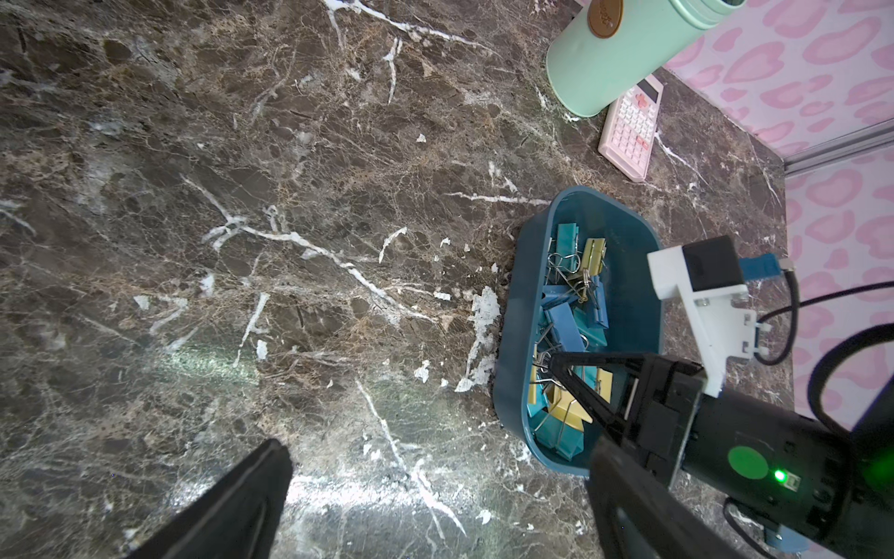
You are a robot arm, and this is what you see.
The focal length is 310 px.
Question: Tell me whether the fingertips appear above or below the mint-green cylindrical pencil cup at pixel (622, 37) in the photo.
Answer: Below

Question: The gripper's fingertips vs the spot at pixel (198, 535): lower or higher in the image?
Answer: Higher

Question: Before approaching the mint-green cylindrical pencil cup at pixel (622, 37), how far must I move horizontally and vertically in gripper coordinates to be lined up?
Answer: 0.190 metres to the right and 0.150 metres up

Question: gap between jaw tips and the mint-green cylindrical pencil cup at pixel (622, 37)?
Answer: Approx. 0.407 metres

